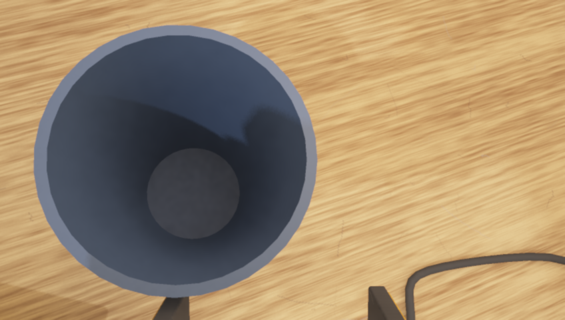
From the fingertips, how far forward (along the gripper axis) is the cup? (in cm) 9.2
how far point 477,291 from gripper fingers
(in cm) 15.3
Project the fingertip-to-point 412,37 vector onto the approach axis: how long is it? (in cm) 13.7
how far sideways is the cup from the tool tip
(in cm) left by 5.1
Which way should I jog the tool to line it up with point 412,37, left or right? right
